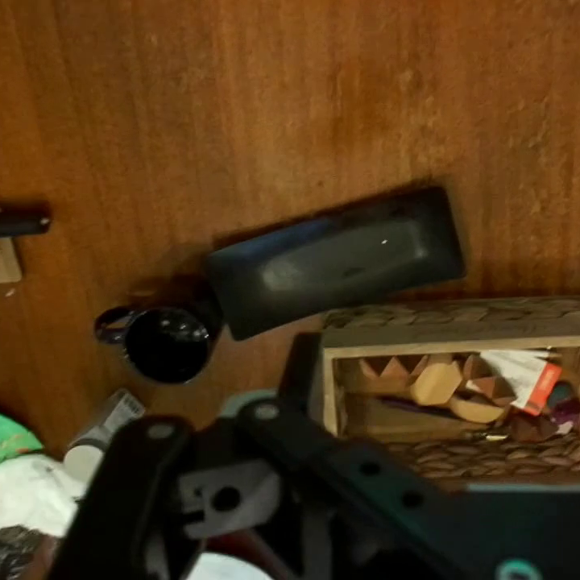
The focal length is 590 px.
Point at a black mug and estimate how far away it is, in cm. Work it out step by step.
Position in the image: (164, 335)
Endpoints: (157, 306), (157, 381)
Apparent size = 381 − 306 = 75 px
True size ≈ 7.2 cm
Distance from the camera = focal length × true size ÷ apparent size = 590 × 7.2 ÷ 75 = 56.6 cm
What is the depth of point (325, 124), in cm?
58.6
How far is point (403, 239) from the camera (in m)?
0.595
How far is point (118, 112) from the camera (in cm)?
57.4
